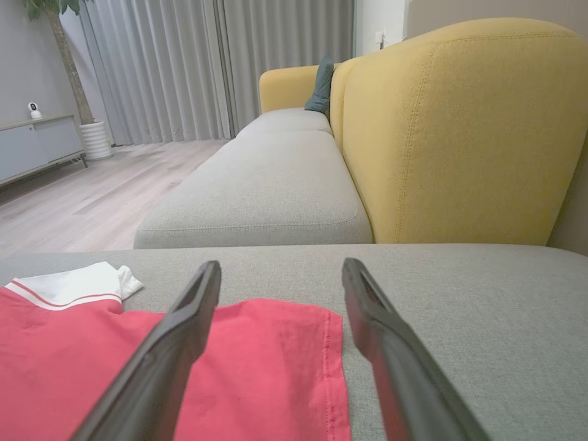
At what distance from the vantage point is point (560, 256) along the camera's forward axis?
0.447 meters

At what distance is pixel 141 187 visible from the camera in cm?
217.0

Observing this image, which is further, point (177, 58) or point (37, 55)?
point (177, 58)

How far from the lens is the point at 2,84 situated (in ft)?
7.751

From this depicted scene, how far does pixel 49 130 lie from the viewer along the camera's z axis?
247.9 centimetres

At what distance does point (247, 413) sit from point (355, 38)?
11.952ft

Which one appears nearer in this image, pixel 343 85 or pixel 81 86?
pixel 343 85

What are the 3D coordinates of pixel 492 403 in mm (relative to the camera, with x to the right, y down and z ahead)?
(158, 145, 231)

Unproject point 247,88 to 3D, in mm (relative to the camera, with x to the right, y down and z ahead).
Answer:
(-552, -1556, 3660)

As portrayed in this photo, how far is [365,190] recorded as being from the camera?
2.572ft

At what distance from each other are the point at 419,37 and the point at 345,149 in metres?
0.670

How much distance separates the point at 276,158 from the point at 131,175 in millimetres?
1947

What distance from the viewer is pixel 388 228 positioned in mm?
636

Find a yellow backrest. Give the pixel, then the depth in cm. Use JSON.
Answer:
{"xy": [460, 128], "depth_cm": 50.6}

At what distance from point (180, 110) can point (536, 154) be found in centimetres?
391.9

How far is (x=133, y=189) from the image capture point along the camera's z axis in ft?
6.970

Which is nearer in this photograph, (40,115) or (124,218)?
(124,218)

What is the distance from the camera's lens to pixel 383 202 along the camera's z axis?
0.638 meters
